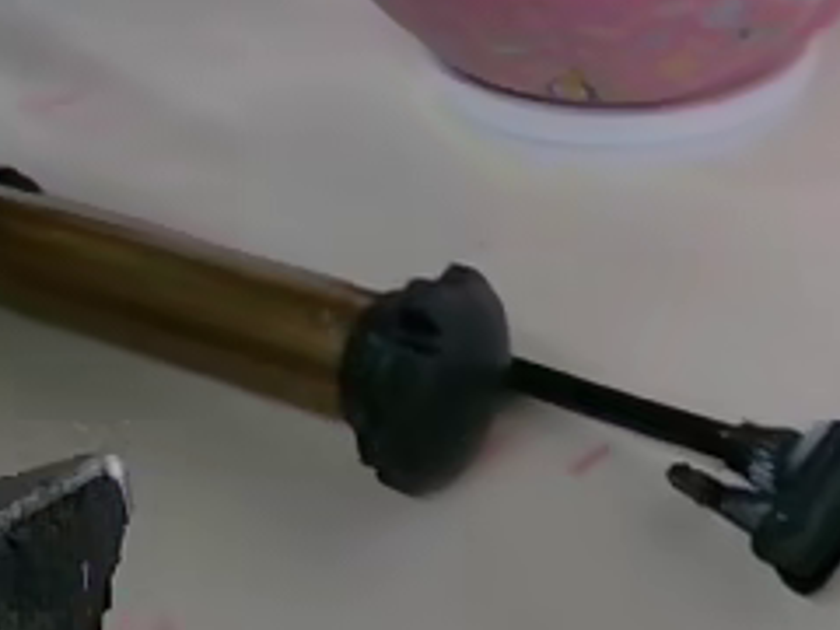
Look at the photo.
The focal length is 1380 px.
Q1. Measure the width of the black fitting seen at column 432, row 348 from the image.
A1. 1.3 inches

